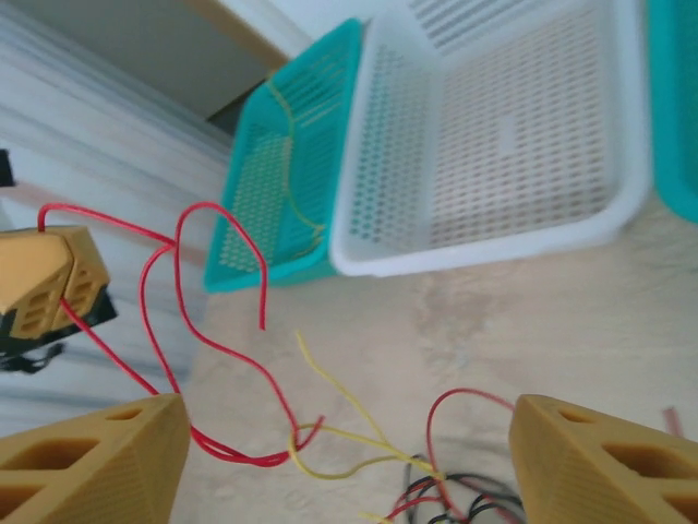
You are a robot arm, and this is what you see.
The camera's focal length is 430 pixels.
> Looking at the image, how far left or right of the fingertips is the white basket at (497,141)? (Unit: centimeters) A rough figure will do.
Close to 15 cm to the right.
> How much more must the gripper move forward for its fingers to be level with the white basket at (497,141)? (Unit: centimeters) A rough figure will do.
39 cm ahead.
